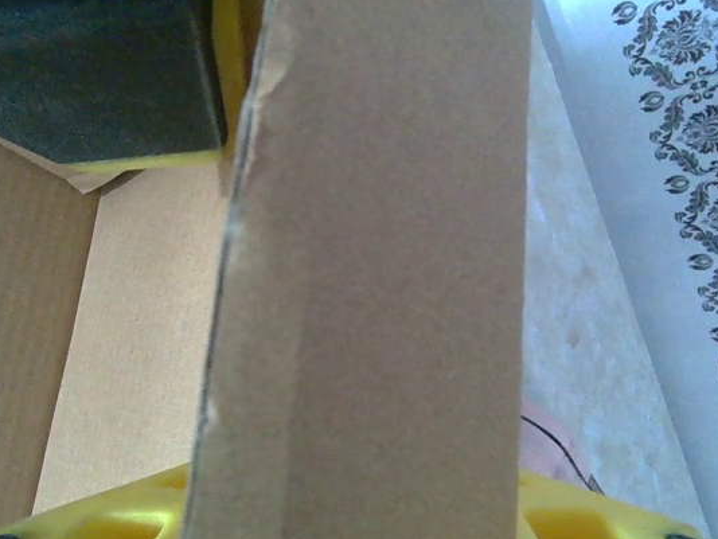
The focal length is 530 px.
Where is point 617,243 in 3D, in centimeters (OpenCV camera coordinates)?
(19.4, -1.9, 40.4)

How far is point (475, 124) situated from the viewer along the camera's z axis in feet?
0.20

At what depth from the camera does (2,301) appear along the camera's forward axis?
0.524 feet

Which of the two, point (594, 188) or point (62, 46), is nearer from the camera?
point (62, 46)

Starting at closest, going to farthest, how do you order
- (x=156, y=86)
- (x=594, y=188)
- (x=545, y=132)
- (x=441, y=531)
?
(x=441, y=531) < (x=156, y=86) < (x=545, y=132) < (x=594, y=188)

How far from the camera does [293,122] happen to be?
5.2 centimetres

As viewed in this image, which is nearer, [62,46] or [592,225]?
[62,46]

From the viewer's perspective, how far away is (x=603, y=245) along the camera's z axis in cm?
38.3

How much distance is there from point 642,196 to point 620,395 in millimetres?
144

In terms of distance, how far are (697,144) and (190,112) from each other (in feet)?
1.22

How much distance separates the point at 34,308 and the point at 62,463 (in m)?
0.05

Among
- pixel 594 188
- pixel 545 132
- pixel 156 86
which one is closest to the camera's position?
pixel 156 86

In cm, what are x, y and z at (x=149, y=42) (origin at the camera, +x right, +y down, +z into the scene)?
(-2.7, -3.0, 6.9)

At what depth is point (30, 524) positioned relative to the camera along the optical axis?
0.211 ft

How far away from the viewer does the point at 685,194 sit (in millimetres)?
371

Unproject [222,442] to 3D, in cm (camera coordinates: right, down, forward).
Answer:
(-1.2, 1.6, 4.7)

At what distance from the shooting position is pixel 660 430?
409mm

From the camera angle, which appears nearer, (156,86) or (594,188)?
(156,86)

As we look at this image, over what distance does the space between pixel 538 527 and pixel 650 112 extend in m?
0.37

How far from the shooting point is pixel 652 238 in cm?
39.6

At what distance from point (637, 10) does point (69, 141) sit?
0.37m

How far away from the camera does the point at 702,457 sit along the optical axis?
44.2 cm

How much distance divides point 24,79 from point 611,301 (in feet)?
1.27
